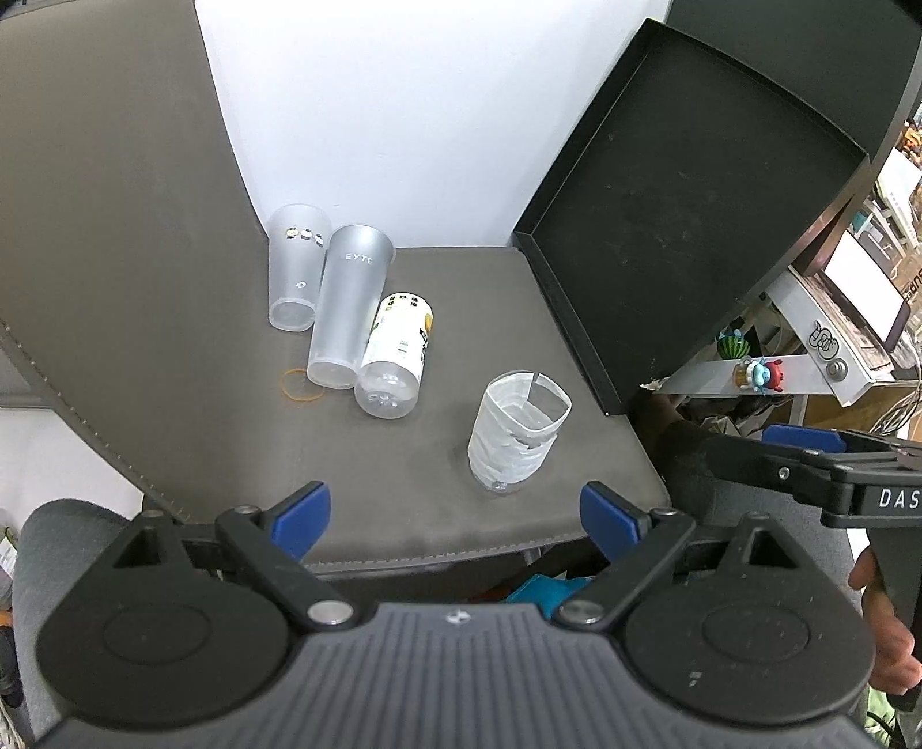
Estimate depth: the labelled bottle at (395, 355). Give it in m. 0.394m.
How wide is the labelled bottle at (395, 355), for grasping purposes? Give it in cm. 5.7cm.
